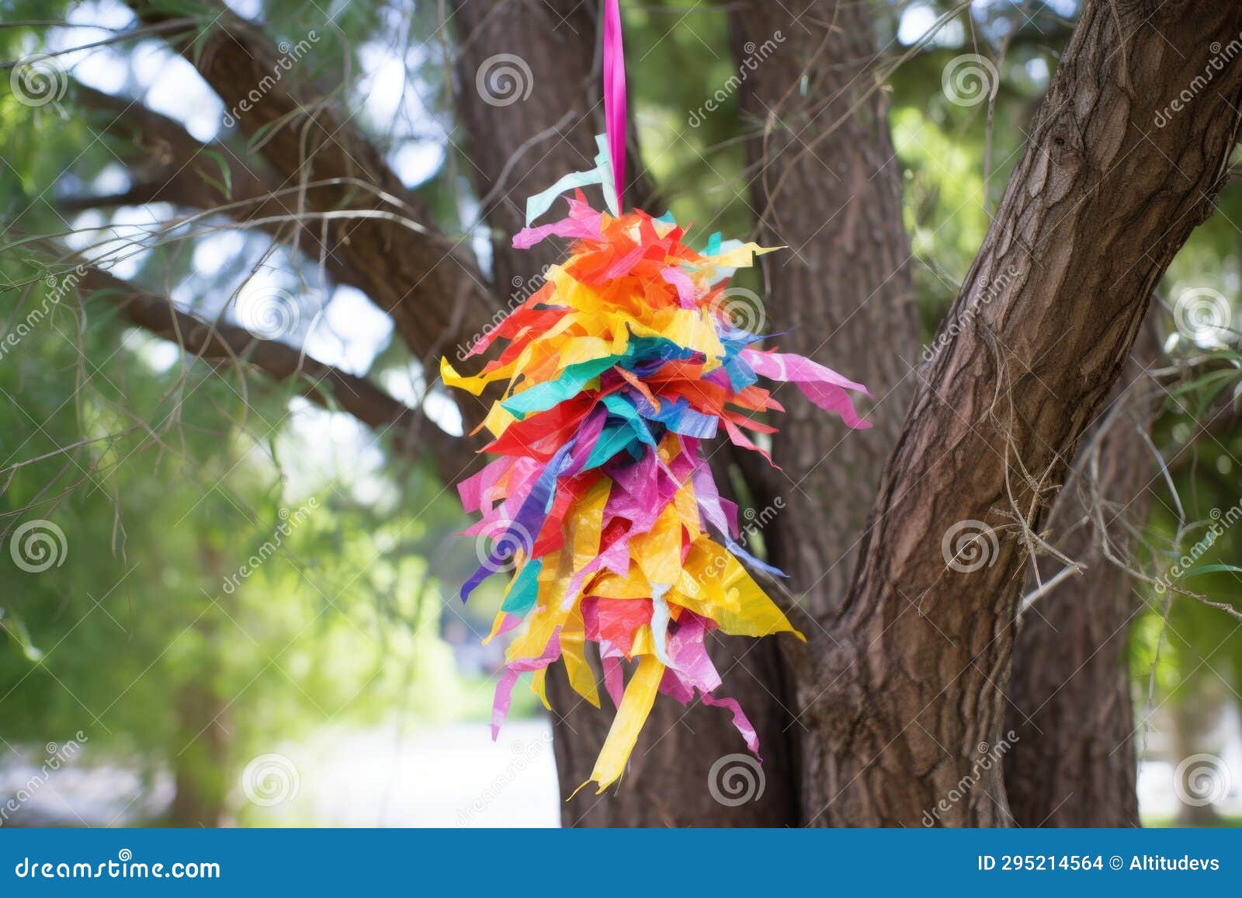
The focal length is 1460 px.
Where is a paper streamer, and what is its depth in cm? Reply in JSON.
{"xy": [625, 465], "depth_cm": 116.0}
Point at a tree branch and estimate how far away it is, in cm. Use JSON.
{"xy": [279, 368], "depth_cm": 176.0}
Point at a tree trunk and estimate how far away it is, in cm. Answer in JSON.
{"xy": [1086, 631], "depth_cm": 167.4}
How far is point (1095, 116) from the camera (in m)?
1.178
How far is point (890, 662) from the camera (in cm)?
135.6
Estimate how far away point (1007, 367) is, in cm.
122.6
